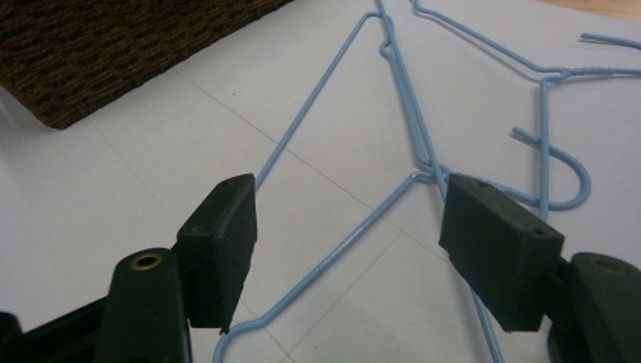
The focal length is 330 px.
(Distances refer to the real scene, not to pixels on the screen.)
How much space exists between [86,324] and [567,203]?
0.23 meters

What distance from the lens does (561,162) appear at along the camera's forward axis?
0.691 feet

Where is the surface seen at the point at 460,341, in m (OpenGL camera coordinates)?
(0.067, -0.076, -0.155)

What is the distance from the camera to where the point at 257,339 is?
16.7 centimetres

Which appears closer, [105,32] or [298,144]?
[298,144]

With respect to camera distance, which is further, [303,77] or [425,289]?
[303,77]

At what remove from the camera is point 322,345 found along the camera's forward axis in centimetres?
16.2

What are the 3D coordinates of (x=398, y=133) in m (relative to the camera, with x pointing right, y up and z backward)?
(0.058, 0.035, -0.242)

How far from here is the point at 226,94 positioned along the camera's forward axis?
297 mm

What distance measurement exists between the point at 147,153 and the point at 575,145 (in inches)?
12.22

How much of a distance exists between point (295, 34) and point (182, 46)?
116mm

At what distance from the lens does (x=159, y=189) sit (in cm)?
23.7

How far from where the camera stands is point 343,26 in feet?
1.13

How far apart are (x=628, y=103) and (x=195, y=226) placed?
0.30 m

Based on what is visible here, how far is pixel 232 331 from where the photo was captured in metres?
0.17

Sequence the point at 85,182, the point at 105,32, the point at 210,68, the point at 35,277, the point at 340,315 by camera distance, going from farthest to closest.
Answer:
the point at 210,68
the point at 105,32
the point at 85,182
the point at 35,277
the point at 340,315

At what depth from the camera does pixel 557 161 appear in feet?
0.69
